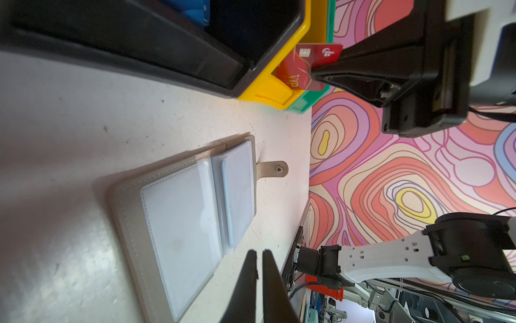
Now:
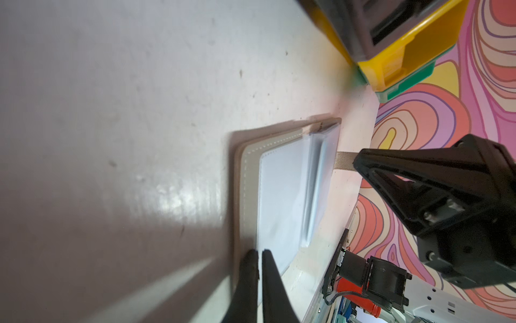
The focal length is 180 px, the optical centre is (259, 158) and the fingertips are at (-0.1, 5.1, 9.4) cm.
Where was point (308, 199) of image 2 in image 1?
[222, 211]
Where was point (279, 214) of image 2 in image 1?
[181, 232]
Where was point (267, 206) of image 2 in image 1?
[163, 228]
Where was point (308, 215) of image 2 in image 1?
[225, 225]
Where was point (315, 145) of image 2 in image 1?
[216, 166]
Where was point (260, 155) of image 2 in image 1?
[139, 189]
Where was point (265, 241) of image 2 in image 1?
[167, 257]
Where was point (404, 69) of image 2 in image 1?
[292, 90]
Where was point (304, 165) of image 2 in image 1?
[205, 185]
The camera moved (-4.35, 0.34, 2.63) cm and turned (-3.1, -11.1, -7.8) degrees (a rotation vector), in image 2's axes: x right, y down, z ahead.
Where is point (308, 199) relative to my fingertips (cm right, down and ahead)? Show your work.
Match in image 1: (222, 211)
Lens distortion: small
Without the rotation = (222, 211) rotated by (3.1, 11.1, 7.8) degrees = (252, 197)
Shift in x = 252 - 308 = -56 px
Pixels from centre = 252 - 259 = -7 px
Depth = (focal length * move right - pixels from centre * move ahead) / shift = (180 * (-4.35) - (-7) * 2.63) / (-56) = (-783 - (-18.41)) / (-56) = -764.59 / (-56) = 13.7 cm
Right of the camera ~ 3.7 cm
Down from the camera ~ 2.9 cm
Offset = (right, down, depth) - fingertips = (3.7, 2.9, 13.7) - (-0.1, 5.1, 9.4) = (3.8, -2.2, 4.3) cm
Is that point where the fingertips would close? no
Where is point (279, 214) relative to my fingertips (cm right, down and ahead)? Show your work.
Match in image 1: (181, 232)
Lens distortion: small
Without the rotation = (181, 232) rotated by (3.1, 11.1, 7.8) degrees = (213, 209)
Shift in x = 213 - 279 = -66 px
Pixels from centre = 213 - 259 = -46 px
Depth = (focal length * move right - pixels from centre * move ahead) / shift = (180 * (-4.35) - (-46) * 2.63) / (-66) = (-783 - (-120.98)) / (-66) = -662.02 / (-66) = 10.0 cm
Right of the camera ~ 1.1 cm
Down from the camera ~ 2.9 cm
Offset = (right, down, depth) - fingertips = (1.1, 2.9, 10.0) - (-0.1, 5.1, 9.4) = (1.2, -2.2, 0.6) cm
Is that point where the fingertips would close? maybe
